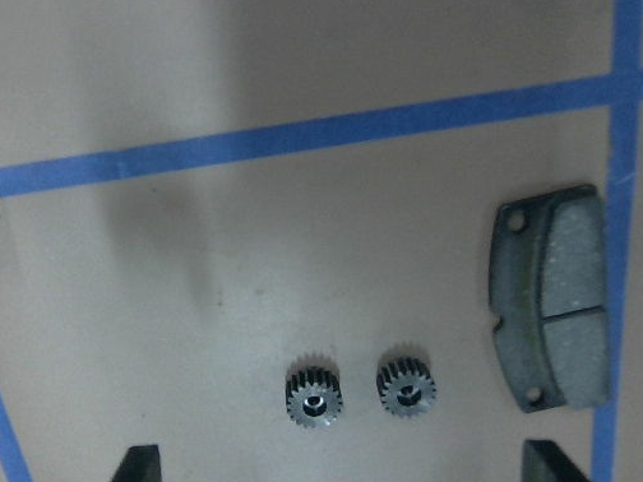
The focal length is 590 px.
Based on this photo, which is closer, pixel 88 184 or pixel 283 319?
pixel 88 184

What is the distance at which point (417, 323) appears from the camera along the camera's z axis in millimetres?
230

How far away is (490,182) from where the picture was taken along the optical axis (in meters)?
0.21

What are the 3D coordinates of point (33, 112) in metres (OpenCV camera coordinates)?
(-0.094, -0.042, 0.190)

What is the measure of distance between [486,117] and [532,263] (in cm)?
5.5

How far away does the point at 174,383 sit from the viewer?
0.749 feet

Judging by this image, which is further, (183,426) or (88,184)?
(183,426)

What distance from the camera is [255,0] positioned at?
18.6 centimetres

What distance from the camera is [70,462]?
23.6 centimetres

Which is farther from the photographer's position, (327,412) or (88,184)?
(327,412)

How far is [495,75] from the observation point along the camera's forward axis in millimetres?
201

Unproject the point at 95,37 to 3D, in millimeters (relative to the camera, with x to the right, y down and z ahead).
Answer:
(-72, -65, 184)

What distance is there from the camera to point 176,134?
7.75 inches

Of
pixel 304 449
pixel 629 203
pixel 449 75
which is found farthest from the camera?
pixel 304 449

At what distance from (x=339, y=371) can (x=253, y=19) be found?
134 mm

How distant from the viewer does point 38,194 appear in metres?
0.20

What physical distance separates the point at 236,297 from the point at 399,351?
0.222ft

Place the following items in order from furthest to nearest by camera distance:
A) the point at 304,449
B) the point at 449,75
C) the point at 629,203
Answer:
the point at 304,449 > the point at 629,203 > the point at 449,75

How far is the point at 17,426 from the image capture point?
0.749ft

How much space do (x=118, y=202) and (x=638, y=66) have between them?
0.600 feet

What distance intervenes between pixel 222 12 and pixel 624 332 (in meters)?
0.19

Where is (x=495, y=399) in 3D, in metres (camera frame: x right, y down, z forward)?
(0.071, 0.065, 0.245)
